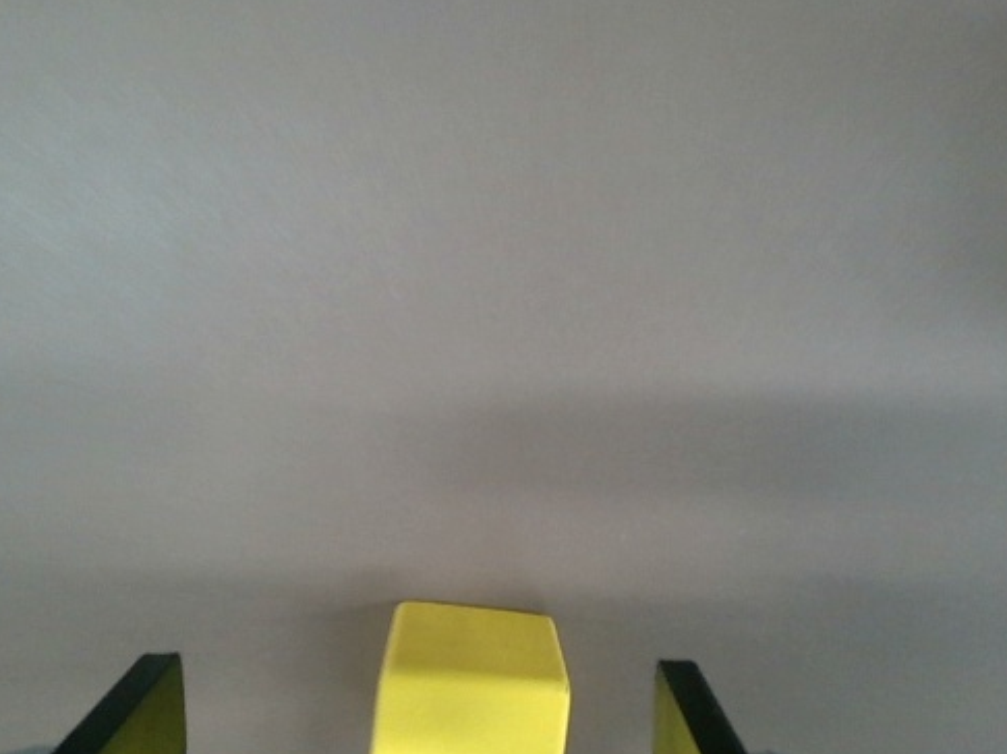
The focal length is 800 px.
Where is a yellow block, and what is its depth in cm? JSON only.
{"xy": [465, 728], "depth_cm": 21.0}
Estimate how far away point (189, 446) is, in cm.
24.6
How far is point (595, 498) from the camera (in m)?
0.250
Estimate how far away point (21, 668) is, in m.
0.252
